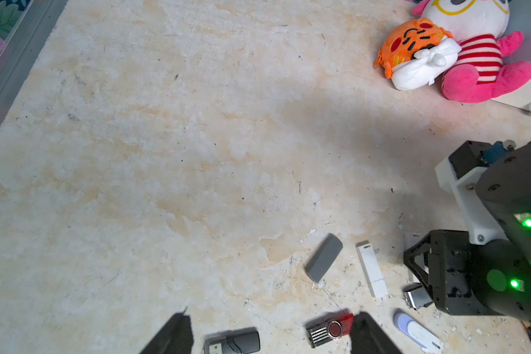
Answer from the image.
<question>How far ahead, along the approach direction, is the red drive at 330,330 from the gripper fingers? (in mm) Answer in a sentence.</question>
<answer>Ignoring sideways offset, the red drive at 330,330 is ahead of the fingertips along the gripper's pointing direction by 115 millimetres.</answer>
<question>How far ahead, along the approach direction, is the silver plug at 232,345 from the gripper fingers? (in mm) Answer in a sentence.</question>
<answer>Ignoring sideways offset, the silver plug at 232,345 is ahead of the fingertips along the gripper's pointing direction by 97 millimetres.</answer>
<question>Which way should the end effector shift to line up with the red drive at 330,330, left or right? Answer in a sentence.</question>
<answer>Relative to my fingers, the red drive at 330,330 is on my right.</answer>
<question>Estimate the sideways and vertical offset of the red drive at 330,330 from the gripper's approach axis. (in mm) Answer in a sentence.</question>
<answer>In the gripper's frame, pointing the fingers straight at the red drive at 330,330 calls for a shift of 56 millimetres right and 172 millimetres down.</answer>
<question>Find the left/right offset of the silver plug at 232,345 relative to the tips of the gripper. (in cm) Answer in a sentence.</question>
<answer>The lateral offset of the silver plug at 232,345 from the gripper fingertips is 4.4 centimetres left.</answer>
